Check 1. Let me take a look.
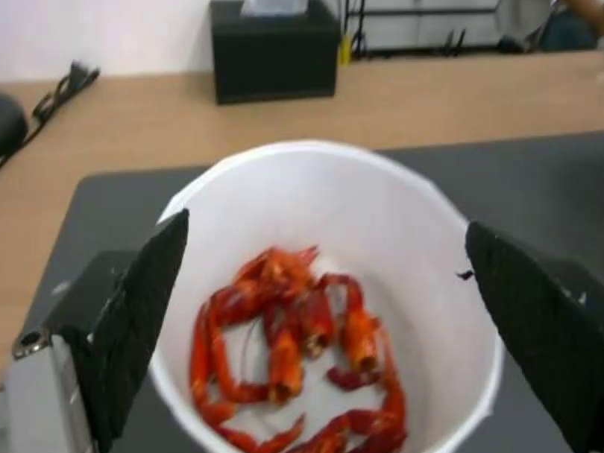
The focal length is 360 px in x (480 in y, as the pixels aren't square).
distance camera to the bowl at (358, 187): 32.8 cm.
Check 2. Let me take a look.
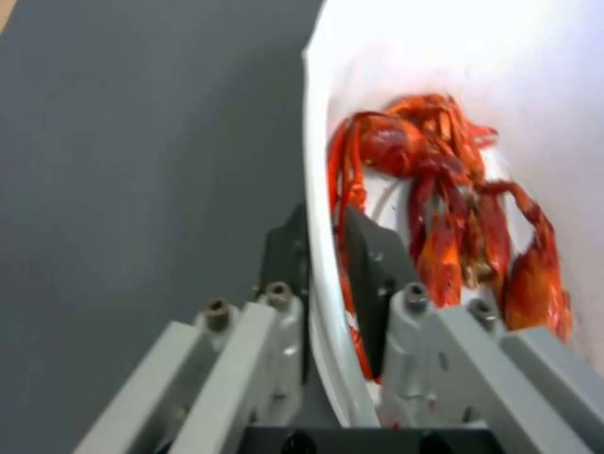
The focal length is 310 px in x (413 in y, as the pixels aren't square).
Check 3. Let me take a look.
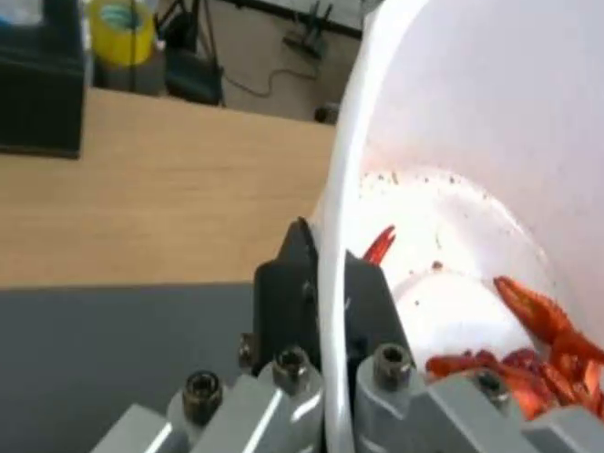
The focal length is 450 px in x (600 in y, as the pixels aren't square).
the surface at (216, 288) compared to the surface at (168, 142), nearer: The surface at (216, 288).
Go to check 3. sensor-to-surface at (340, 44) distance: 347.2 cm.
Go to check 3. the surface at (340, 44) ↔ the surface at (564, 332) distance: 343.5 cm.
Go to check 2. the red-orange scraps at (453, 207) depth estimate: 17.3 cm.
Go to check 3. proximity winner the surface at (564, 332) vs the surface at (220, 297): The surface at (564, 332).
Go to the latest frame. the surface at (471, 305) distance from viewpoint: 21.3 cm.
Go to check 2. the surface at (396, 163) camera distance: 17.8 cm.
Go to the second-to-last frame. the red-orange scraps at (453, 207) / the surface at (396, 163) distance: 3.7 cm.
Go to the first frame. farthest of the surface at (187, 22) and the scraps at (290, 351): The surface at (187, 22).
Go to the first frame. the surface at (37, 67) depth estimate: 63.1 cm.
